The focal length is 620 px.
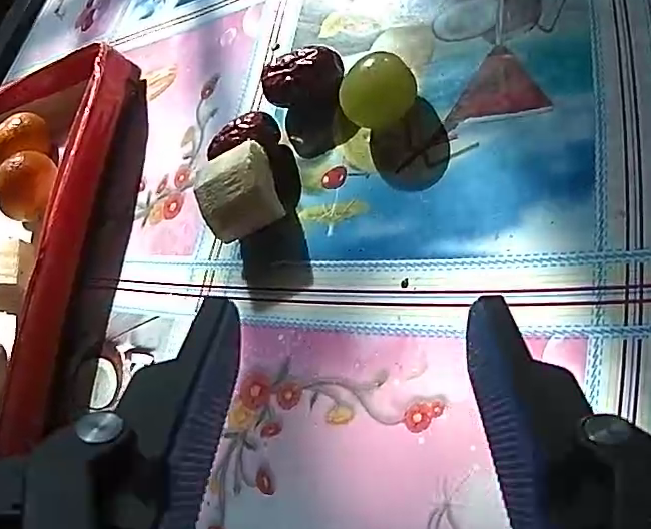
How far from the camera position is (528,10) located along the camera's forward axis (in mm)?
186

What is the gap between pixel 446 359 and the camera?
0.163 metres

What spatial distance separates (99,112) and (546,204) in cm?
20.4

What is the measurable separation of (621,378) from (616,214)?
43 millimetres

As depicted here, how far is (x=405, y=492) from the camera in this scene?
0.154 metres

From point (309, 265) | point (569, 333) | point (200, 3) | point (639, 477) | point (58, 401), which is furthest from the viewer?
point (200, 3)

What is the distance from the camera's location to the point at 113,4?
0.365 meters

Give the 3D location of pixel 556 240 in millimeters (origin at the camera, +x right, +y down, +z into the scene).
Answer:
(61, -5, 157)

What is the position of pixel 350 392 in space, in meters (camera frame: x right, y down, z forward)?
(0.007, 0.037, 0.174)

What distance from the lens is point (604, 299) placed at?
0.144m

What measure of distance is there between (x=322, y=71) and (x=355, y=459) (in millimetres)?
130

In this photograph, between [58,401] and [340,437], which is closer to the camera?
[340,437]

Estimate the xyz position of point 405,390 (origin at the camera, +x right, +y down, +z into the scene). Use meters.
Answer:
(0.021, 0.035, 0.166)

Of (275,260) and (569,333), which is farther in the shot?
(275,260)

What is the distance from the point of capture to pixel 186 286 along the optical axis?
226 mm

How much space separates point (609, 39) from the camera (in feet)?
0.545

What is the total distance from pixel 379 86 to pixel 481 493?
12.3cm

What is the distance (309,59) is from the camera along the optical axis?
21.0cm

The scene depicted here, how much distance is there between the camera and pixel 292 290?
199 mm

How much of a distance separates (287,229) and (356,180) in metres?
0.029

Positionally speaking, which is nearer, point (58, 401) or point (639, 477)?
point (639, 477)

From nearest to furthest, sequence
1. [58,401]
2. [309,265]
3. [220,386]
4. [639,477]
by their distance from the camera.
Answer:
[639,477], [220,386], [309,265], [58,401]

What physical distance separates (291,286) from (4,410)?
126 mm
